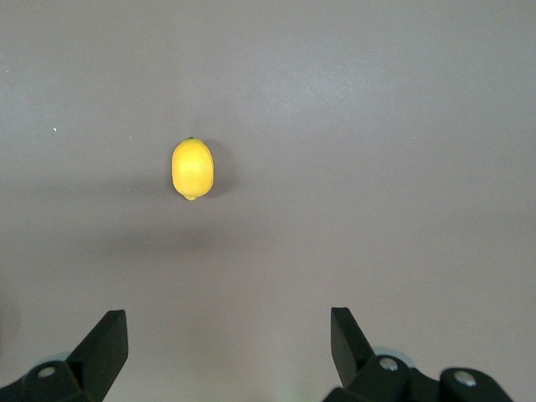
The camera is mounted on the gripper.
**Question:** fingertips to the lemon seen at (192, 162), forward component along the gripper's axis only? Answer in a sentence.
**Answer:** Counting only the direction the gripper points, the lemon seen at (192, 162) is ahead of the jaw tips by 330 millimeters.

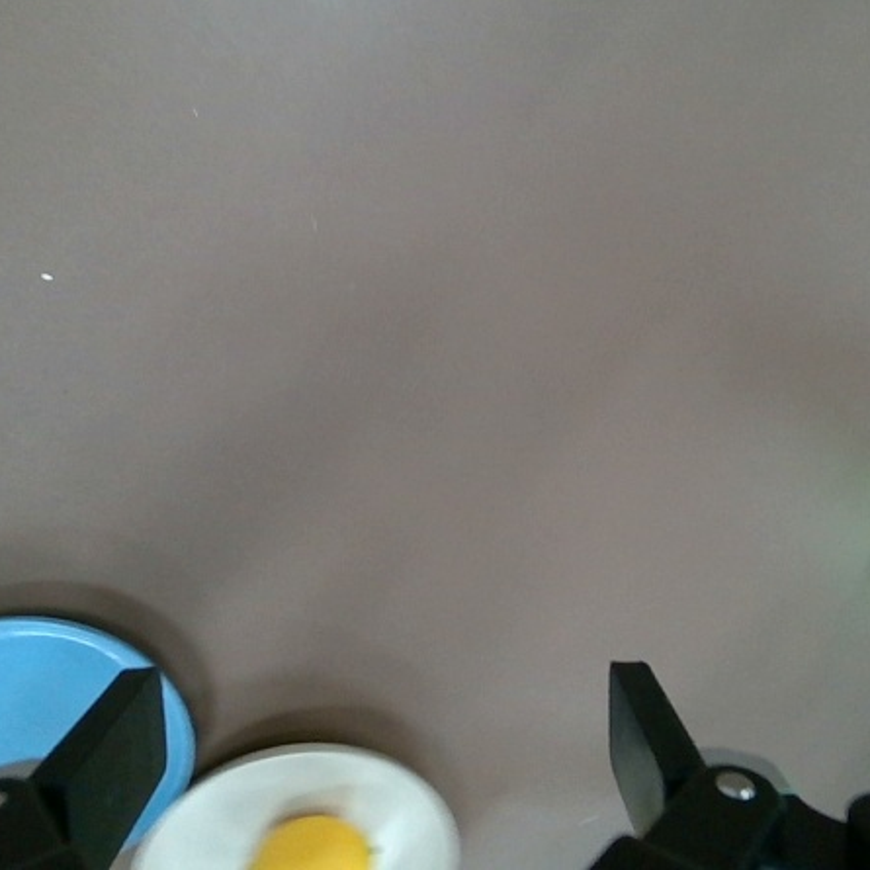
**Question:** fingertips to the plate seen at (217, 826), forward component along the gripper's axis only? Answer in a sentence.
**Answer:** Counting only the direction the gripper points, the plate seen at (217, 826) is ahead of the jaw tips by 314 millimeters.

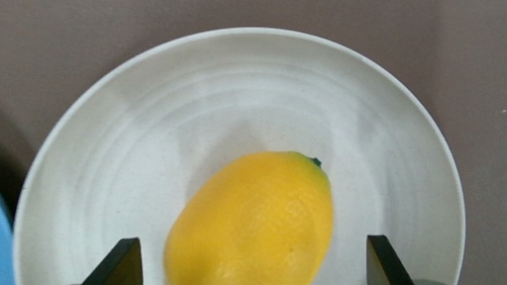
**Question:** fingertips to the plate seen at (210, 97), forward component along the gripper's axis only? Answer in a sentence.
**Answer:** Counting only the direction the gripper points, the plate seen at (210, 97) is ahead of the jaw tips by 29 millimeters.

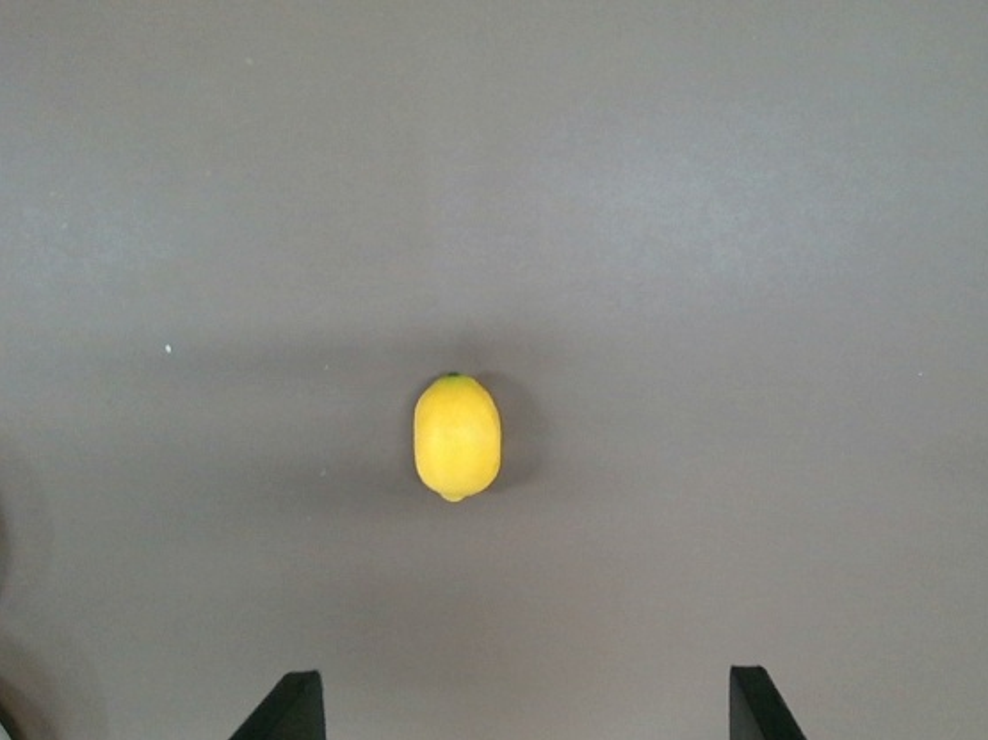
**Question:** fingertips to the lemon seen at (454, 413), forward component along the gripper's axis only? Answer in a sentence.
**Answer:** Counting only the direction the gripper points, the lemon seen at (454, 413) is ahead of the jaw tips by 304 millimeters.

